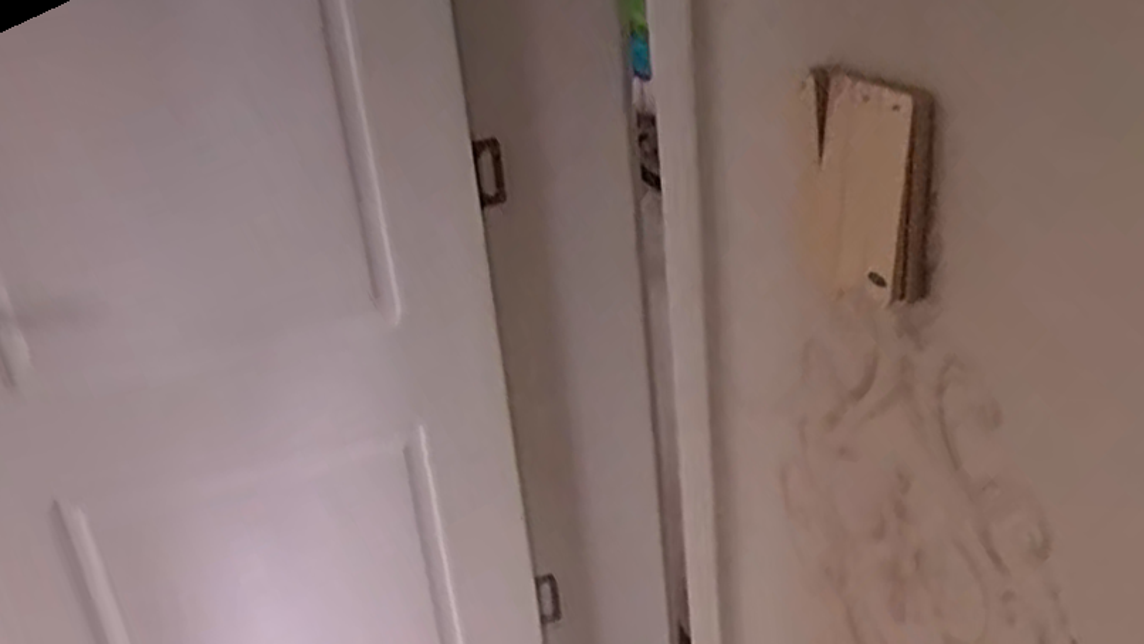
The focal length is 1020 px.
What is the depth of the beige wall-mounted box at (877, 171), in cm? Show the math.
Endpoints: (885, 81), (885, 301)
True size: about 9.5 cm
Apparent size = 301 - 81 = 220 px
Depth = focal length * true size / apparent size = 1020 * 9.5 / 220 = 44.0 cm
